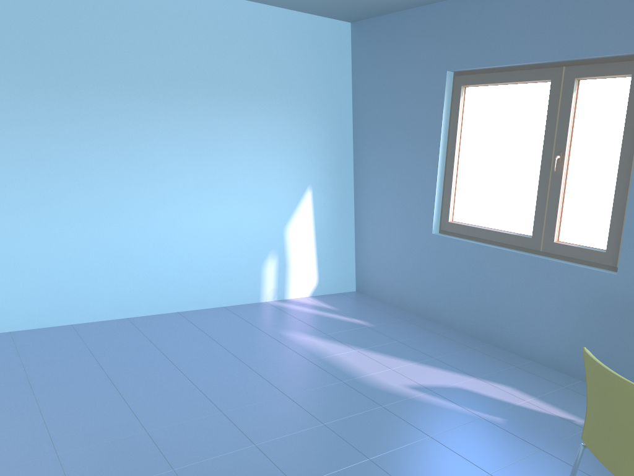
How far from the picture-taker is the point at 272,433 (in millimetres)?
2637

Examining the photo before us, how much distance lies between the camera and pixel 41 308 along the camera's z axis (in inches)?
151

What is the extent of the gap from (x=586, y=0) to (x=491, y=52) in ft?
2.29

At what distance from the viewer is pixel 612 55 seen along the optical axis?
126 inches

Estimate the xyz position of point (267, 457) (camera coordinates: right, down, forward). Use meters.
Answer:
(-0.22, 0.97, 2.44)

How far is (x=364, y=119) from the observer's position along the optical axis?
5.04 meters

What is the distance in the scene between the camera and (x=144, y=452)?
2.43 m

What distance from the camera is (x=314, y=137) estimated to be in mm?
4939

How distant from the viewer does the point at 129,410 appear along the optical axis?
2780 mm

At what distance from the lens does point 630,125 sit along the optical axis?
318cm

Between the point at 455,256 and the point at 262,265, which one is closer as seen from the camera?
the point at 455,256

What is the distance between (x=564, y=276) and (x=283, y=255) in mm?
2277

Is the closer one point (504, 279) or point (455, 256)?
point (504, 279)

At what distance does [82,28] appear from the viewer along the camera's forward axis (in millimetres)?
3799

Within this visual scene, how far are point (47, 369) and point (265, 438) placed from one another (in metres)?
1.47

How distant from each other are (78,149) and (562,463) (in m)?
3.48

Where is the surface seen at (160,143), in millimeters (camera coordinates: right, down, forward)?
(-1180, -713, 4144)

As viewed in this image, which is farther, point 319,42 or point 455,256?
point 319,42

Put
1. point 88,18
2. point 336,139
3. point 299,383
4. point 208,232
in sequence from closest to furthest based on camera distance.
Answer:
1. point 299,383
2. point 88,18
3. point 208,232
4. point 336,139

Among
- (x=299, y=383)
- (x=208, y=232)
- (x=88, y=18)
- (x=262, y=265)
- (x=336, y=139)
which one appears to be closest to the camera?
(x=299, y=383)

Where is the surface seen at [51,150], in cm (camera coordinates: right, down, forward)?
(-180, -59, 372)

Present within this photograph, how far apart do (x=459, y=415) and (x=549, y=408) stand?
55 cm

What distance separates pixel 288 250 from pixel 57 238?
185cm
